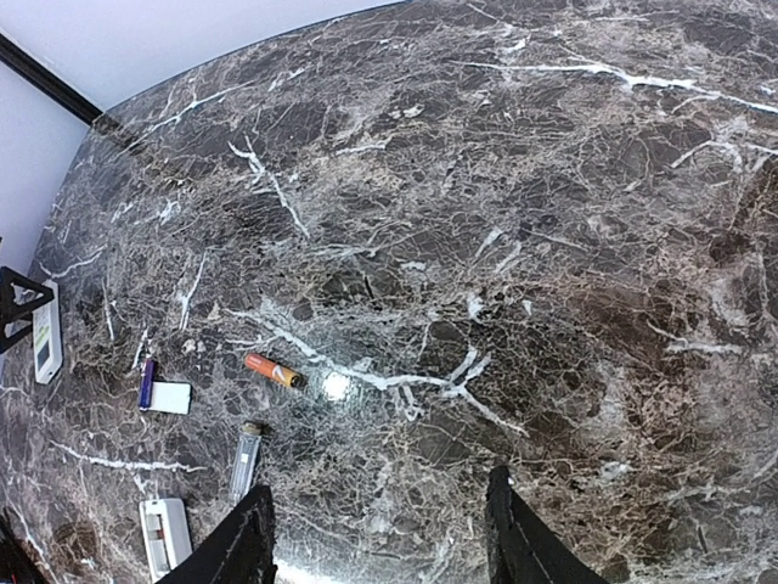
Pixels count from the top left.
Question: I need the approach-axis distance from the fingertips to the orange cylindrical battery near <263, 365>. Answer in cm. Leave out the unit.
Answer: 15.6

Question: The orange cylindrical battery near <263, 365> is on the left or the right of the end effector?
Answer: left

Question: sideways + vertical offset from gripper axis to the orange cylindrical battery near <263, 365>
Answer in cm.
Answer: left 7.6 and down 7.0

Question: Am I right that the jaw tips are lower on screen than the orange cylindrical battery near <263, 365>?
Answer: yes

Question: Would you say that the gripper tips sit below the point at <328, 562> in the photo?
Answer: no

